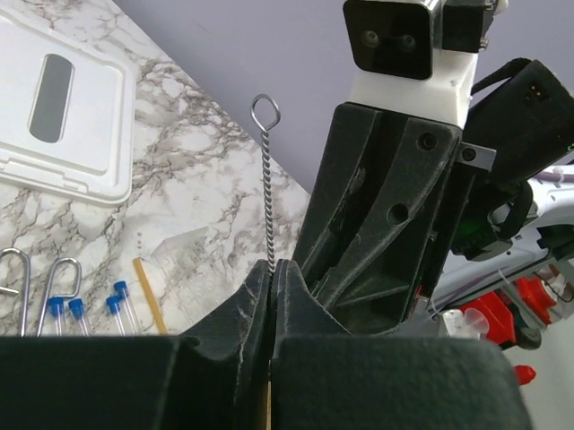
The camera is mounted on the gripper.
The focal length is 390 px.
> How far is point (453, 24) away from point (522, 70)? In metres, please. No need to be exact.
Around 0.09 m, point to point.
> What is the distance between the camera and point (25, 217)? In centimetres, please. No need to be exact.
Roughly 42 cm from the viewpoint.
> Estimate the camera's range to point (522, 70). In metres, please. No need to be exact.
Around 0.22 m.
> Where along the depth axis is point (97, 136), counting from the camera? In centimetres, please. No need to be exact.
Close to 52 cm.
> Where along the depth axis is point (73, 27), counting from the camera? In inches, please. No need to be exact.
It's about 25 in away.
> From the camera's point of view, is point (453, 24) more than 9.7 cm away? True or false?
True.
